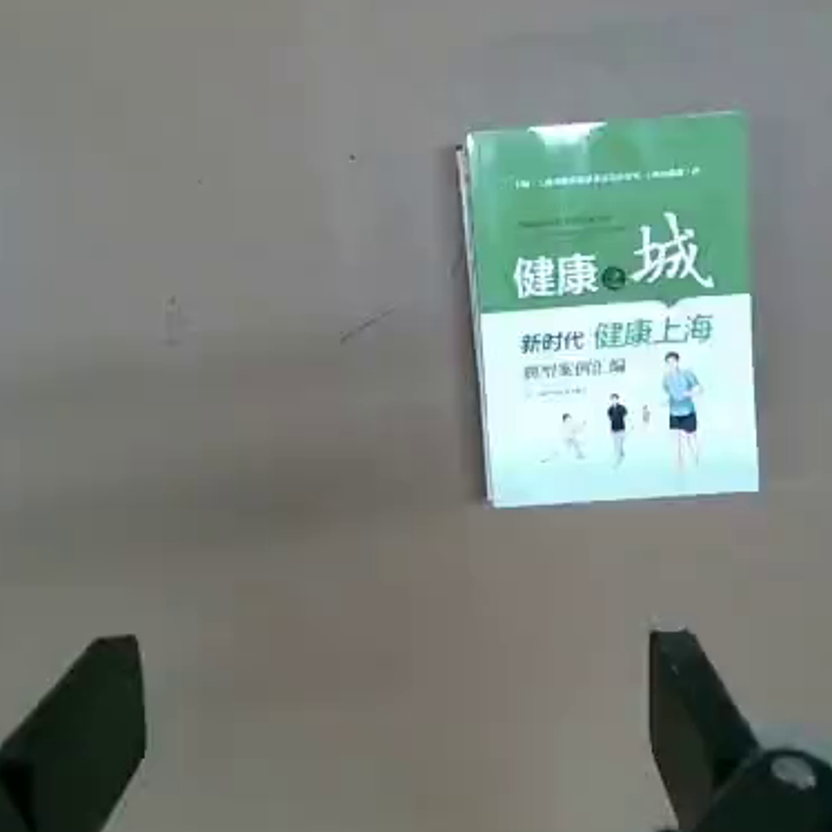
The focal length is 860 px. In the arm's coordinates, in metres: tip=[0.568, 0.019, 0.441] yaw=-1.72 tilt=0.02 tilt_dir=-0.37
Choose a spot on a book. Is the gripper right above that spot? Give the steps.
Book: at (608, 230)
Spot straight below the gripper: (437, 352)
Offset right in the image ≈ 0.107 m
Offset up in the image ≈ 0.081 m
Image right, in the arm's axes = (cos(yaw), sin(yaw)) = (cos(-1.72), sin(-1.72)) = (-0.149, -0.989)
Image up, in the arm's axes = (-sin(yaw), cos(yaw)) = (0.989, -0.149)
Move = offset right × image right + offset up × image up = 0.107 × (-0.149, -0.989) + 0.081 × (0.989, -0.149) = (0.064, -0.118) m
New position = tip + move = (0.568, 0.019) + (0.064, -0.118) = (0.632, -0.099) m
Length of the move = √(0.064² + (-0.118)²) = 0.134 m
Lined up (within 0.02 m)? 0.134 ≥ 0.02, so no
